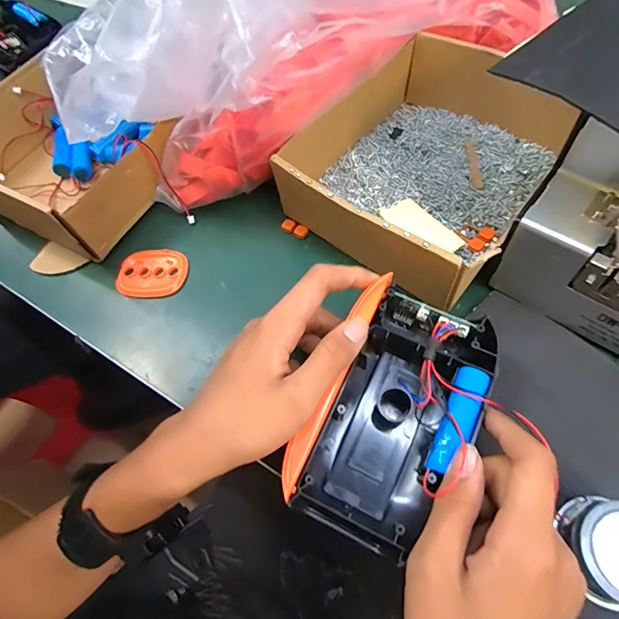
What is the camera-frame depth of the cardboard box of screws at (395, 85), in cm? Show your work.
Opposite edges: (486, 49), (351, 258)
True span across the line of sight ≈ 21.1 cm
Span in pixels = sqrt((486 - 351)^2 + (258 - 49)^2) = 249 px
Focal length ≈ 420 px
Distance from the camera = focal length * true span / span in pixels = 420 * 21.1 / 249 = 35.6 cm
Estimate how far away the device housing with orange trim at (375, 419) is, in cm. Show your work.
Opposite edges: (436, 308), (330, 528)
True span across the line of sight ≈ 15.2 cm
Span in pixels = sqrt((436 - 330)^2 + (528 - 308)^2) = 244 px
Distance from the camera = focal length * true span / span in pixels = 420 * 15.2 / 244 = 26.2 cm
